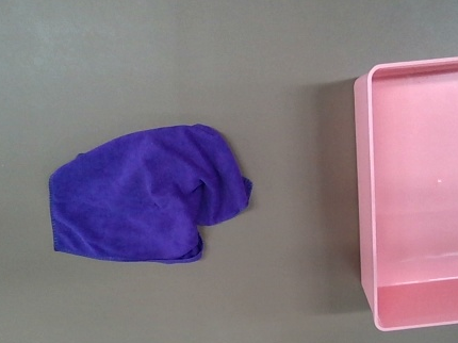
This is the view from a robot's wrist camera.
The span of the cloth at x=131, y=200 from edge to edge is 186 mm.
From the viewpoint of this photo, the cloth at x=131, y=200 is 574 mm away.
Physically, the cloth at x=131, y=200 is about 280 mm in length.
